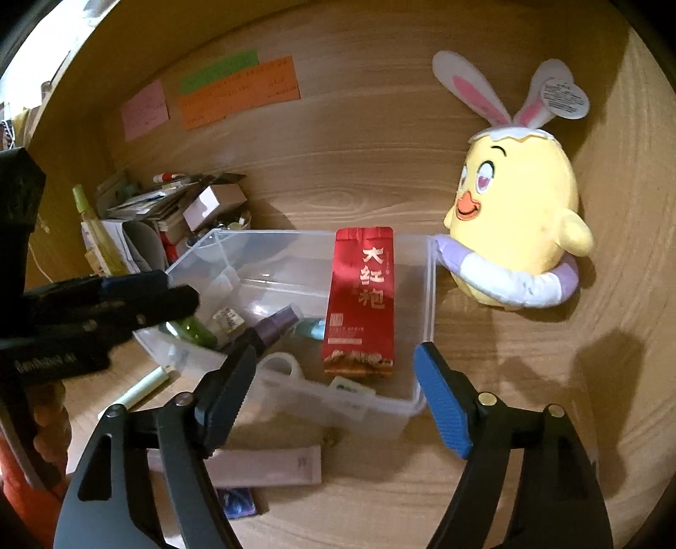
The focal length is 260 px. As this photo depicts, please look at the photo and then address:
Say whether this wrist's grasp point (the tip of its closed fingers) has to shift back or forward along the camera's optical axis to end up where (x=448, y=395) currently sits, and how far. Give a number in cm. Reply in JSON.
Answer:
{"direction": "back", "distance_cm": 5.3}

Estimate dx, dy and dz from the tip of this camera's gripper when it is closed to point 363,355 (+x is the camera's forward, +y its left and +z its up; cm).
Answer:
(5.8, -2.1, -1.9)

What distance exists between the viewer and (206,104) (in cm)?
29.2

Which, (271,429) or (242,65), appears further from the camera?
(242,65)

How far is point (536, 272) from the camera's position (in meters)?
0.159

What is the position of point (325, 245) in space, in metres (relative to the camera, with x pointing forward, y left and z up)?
(0.258, 0.008, 0.035)

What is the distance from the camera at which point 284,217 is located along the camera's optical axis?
0.390 metres

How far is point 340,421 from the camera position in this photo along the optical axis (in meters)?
0.158

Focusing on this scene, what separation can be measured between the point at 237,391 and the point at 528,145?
0.827 feet

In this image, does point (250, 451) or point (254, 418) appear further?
point (254, 418)

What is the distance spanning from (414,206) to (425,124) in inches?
4.42

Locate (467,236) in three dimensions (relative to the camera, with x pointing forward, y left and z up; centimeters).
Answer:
(20.3, -11.5, 3.8)

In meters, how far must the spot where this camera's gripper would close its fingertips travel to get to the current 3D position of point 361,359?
0.066

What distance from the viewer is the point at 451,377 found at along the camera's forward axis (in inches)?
3.29

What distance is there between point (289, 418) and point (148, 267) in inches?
12.03

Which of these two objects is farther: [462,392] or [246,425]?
[246,425]

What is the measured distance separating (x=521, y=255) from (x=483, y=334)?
0.088m

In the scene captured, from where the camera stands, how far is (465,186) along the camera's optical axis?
213mm

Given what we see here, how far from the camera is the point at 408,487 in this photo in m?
0.127

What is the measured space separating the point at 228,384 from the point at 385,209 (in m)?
0.315

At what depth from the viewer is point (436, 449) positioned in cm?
14.5

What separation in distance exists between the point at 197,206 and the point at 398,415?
0.353 meters

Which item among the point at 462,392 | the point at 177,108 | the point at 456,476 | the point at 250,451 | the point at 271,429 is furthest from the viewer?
the point at 177,108

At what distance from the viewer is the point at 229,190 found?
0.350 meters

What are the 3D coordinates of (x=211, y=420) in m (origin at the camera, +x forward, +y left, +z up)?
(0.063, 0.037, -0.042)

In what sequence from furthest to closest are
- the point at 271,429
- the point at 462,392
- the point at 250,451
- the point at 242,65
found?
the point at 242,65 > the point at 271,429 > the point at 250,451 > the point at 462,392

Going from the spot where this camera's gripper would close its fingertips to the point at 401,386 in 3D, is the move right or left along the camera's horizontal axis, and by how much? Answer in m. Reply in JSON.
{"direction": "right", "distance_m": 0.053}
